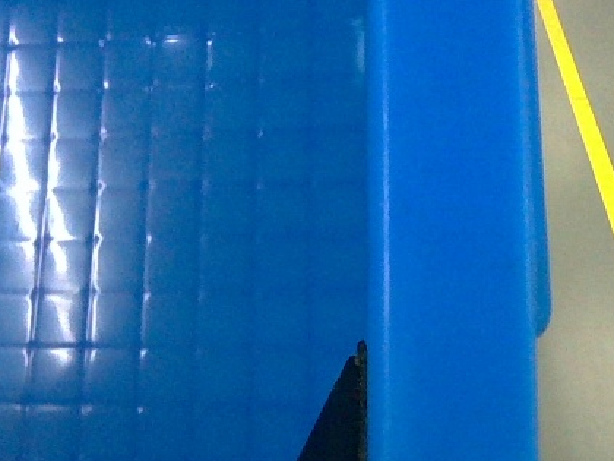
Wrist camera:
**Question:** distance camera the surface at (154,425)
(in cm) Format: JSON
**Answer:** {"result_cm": 21.5}

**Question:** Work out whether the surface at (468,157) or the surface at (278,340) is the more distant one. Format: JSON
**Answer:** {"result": "surface at (278,340)"}

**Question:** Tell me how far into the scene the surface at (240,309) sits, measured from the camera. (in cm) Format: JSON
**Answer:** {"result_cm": 21.6}

